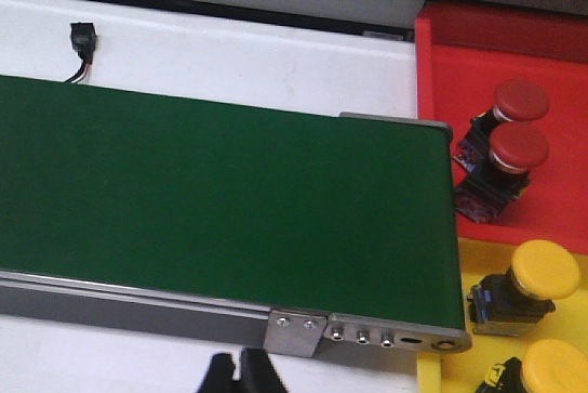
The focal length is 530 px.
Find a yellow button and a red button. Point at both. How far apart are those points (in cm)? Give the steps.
Yellow button: at (556, 367), depth ≈ 28.2 cm
Red button: at (521, 100), depth ≈ 37.5 cm
Gap across the image ≈ 16.8 cm
Depth gap = 37.5 - 28.2 = 9.3 cm
Total distance = sqrt(gap across the image^2 + depth gap^2) = sqrt(16.8^2 + 9.3^2) = 19.2 cm
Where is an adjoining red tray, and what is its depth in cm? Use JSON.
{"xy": [473, 48], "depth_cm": 51.4}
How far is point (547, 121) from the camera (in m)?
0.470
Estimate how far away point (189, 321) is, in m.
0.333
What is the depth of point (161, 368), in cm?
35.5
